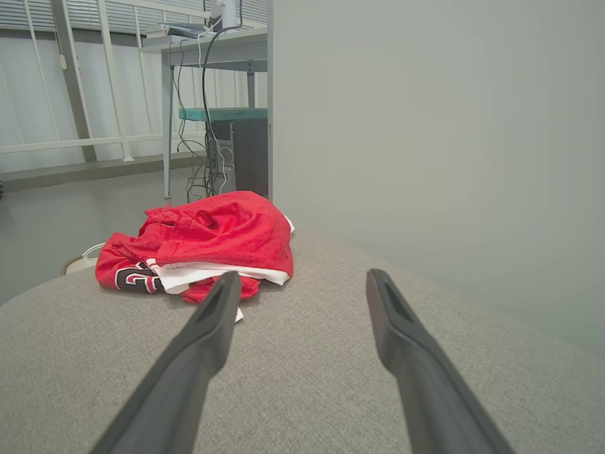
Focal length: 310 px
In terms of distance to the camera, which is greater: pixel (445, 250) or pixel (420, 403)?
=> pixel (445, 250)
What's the depth to the garment near (198, 246) (cm)? Digits only.
=> 36.1
How far is pixel (237, 23) from me, looking through this camera (cm)? Digits only.
=> 116.6
Estimate the camera's range to pixel (239, 28). Give it in cm. Digits only.
=> 115.9
What distance separates pixel (349, 112) from the camera (cm)? Digits only.
=> 77.7
For this image, determine the depth of pixel (360, 352). Give it in cm. Digits only.
=> 28.1
need distance the garment near (198, 246) to pixel (237, 23)
Give it in cm. Digits only.
=> 111.0
What's the camera's distance to pixel (343, 159) (cm)? Digits only.
=> 82.5
